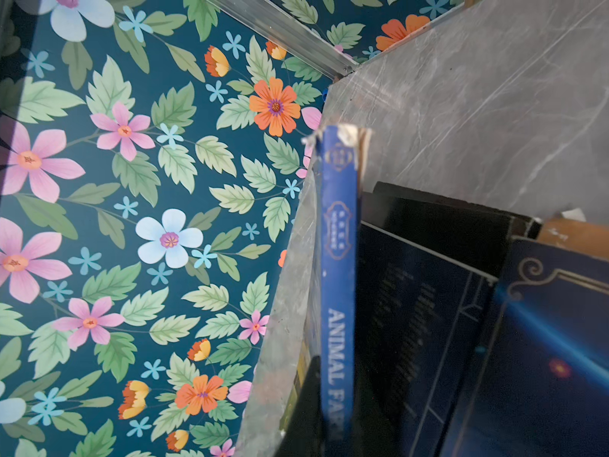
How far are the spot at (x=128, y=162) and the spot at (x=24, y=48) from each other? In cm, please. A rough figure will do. 14 cm
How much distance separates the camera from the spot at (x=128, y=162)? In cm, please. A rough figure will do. 37 cm
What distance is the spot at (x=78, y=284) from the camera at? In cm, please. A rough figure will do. 38 cm
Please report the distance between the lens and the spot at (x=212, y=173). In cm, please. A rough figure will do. 41 cm
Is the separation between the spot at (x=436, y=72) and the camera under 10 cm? No
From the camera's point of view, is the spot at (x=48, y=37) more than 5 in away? Yes
